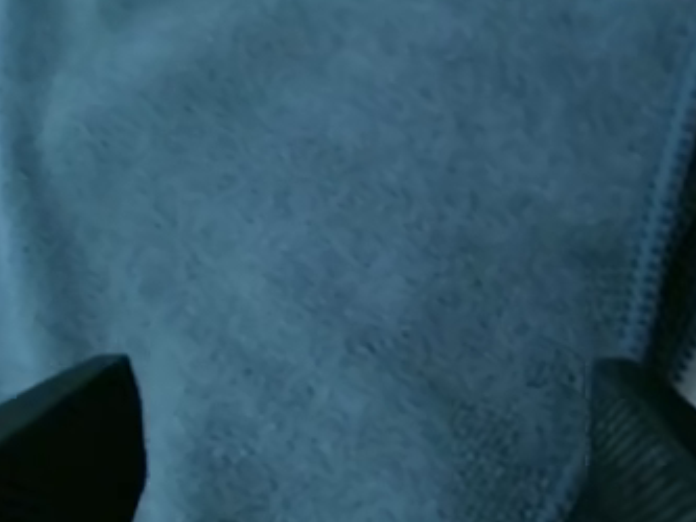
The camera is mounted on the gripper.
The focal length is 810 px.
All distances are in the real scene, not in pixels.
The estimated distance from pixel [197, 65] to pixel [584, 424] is 13 cm.
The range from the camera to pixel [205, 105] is 21 cm.
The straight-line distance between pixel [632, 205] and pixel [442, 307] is 4 cm.
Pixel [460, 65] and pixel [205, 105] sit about 8 cm from each other.
